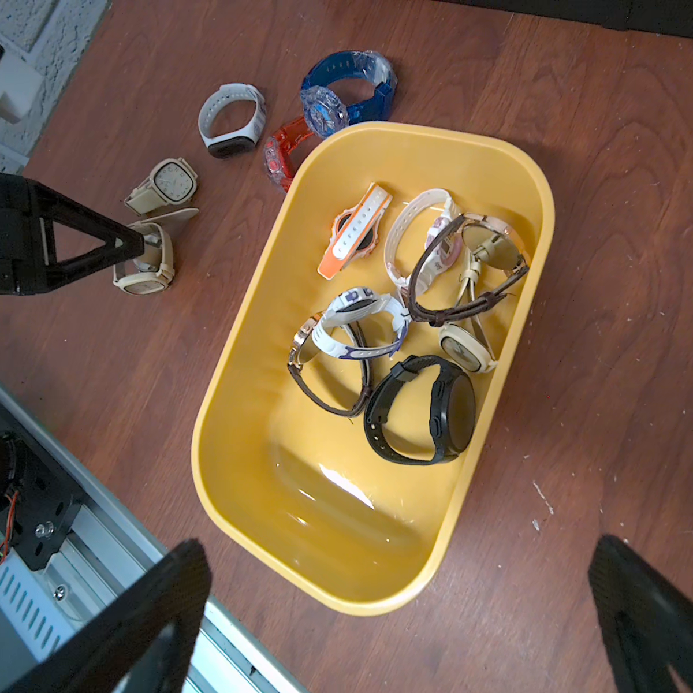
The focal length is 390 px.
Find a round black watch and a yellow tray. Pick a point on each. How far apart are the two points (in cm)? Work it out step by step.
Round black watch: at (453, 391), depth ≈ 22.2 cm
Yellow tray: at (345, 518), depth ≈ 25.9 cm
Difference across the image ≈ 10.7 cm
Depth difference = 25.9 − 22.2 = 3.7 cm
Straight-line distance = √(difference across the image² + depth difference²) = √(10.7² + 3.7²) = 11.3 cm
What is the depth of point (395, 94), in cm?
31.8
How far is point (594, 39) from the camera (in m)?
0.278
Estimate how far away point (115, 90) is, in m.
0.440
